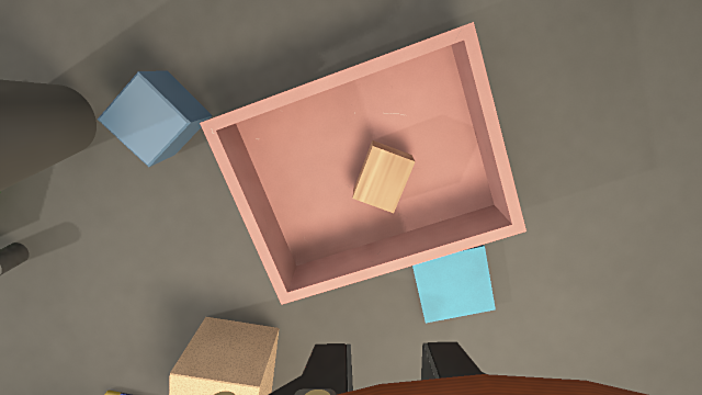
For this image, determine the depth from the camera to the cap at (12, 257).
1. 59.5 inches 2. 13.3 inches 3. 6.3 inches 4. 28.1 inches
2
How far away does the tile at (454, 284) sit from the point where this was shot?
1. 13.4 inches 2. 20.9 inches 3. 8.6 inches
1
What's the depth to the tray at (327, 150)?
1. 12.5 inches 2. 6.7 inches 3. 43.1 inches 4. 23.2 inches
1
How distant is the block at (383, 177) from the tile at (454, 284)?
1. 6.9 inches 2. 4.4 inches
2
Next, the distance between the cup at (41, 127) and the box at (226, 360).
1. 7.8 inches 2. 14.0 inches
1
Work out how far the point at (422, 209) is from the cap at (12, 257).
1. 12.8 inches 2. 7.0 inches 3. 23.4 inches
1
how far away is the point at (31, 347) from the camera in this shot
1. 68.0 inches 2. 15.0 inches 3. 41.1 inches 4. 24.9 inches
2
